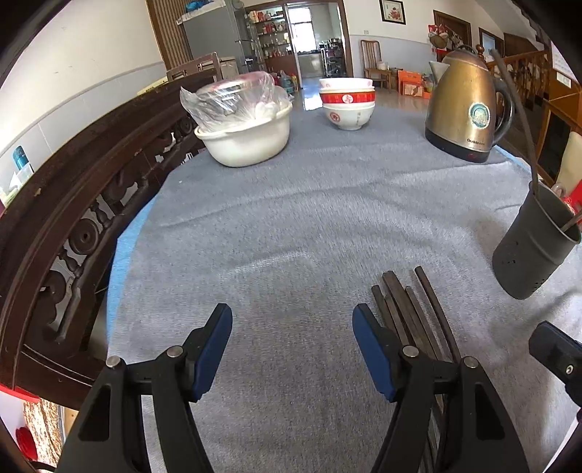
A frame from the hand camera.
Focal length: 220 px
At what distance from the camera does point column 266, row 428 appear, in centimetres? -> 12.5 centimetres
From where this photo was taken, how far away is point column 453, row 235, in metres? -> 0.206 metres
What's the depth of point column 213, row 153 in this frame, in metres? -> 0.352 metres
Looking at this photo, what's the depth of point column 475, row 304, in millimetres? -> 153 millimetres
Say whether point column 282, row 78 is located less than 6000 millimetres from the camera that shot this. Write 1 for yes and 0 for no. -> 1
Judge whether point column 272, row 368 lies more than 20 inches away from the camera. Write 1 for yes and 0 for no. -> 0
